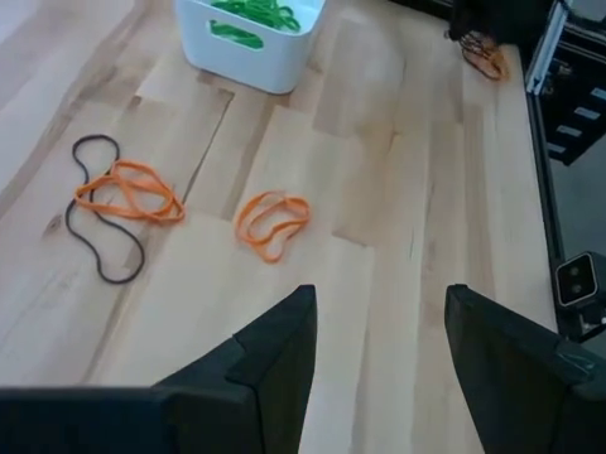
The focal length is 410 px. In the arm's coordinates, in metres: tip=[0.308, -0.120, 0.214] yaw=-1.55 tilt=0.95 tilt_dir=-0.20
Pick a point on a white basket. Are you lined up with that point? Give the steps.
White basket: pixel (268, 67)
Going straight down, the gripper lands at: (271, 419)
Error right in the picture: about -0.040 m
Error up in the picture: about 0.324 m
Picture right, in the arm's axes = (cos(yaw), sin(yaw)) = (cos(-1.55), sin(-1.55)) = (0.021, -1.000)
Picture up, in the arm's axes = (-sin(yaw), cos(yaw)) = (1.000, 0.021)
Move = error right * picture right + error up * picture up = -0.040 * (0.021, -1.000) + 0.324 * (1.000, 0.021) = (0.323, 0.047) m
Target = tip + move = (0.308, -0.120) + (0.323, 0.047) = (0.631, -0.073) m
Distance to move = sqrt(0.323^2 + 0.047^2) = 0.326 m
Lined up (within 0.02 m)? 0.326 >= 0.02, so no
